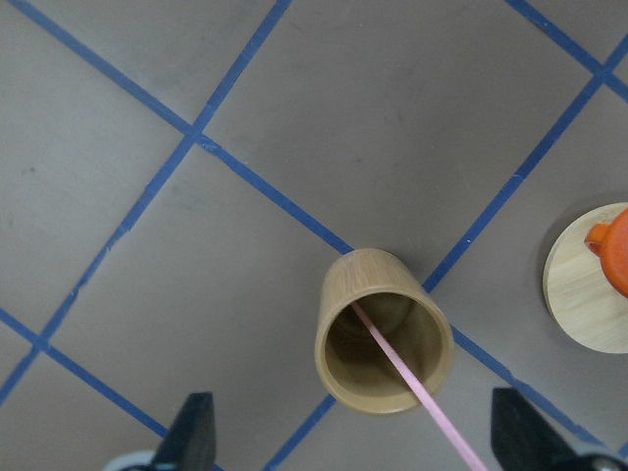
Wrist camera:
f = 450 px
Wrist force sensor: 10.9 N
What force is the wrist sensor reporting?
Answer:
The wrist sensor is reporting 10.9 N.
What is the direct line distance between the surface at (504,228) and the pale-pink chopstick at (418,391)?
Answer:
Around 178 mm.
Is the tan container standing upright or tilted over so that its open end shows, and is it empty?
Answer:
Open end showing, not empty
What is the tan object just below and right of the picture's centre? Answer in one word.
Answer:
Cup
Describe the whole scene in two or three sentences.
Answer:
A tan cup with a thin pink stick in it sits on a grey surface crossed by blue lines. At the right edge, an orange object rests on a round, pale wooden-looking disc. Dark, blurry gripper parts show along the bottom edge.
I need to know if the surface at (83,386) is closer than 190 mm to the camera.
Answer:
No
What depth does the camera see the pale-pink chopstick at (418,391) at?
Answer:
Somewhere near 266 mm.
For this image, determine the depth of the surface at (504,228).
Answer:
The depth is 380 mm.
